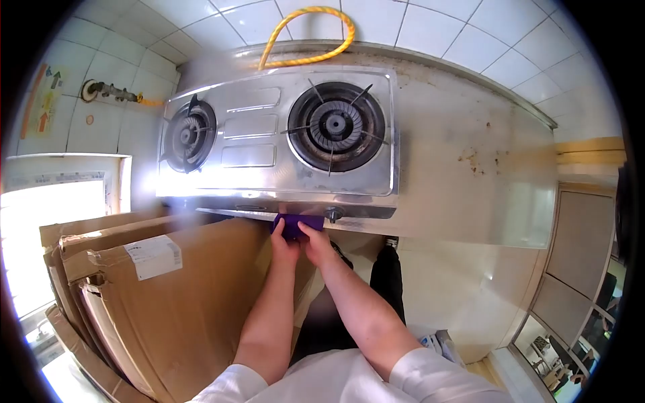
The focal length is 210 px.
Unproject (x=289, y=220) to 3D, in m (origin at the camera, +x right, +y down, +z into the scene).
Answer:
(-0.076, 0.020, 0.559)

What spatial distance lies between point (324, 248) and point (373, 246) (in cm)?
87.3

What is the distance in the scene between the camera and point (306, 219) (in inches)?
21.83

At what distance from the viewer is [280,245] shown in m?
0.520

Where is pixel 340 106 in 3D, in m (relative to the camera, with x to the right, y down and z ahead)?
(0.052, -0.243, 0.426)

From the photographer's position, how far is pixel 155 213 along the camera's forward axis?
0.544 metres

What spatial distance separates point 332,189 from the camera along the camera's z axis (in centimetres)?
45.9

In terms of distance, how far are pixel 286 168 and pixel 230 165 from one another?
0.499 feet

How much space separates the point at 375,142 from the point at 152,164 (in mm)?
689

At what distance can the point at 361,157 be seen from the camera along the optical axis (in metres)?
0.435

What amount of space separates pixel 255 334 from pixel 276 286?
0.122m

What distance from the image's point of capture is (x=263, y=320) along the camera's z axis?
13.56 inches

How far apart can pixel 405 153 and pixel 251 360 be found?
2.562 ft

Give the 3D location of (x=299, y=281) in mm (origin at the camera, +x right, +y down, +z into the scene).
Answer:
(-104, 404, 1165)

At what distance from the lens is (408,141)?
0.683 metres

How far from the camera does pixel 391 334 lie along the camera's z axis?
294mm

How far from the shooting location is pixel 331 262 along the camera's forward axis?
465 millimetres

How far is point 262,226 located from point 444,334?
1911mm
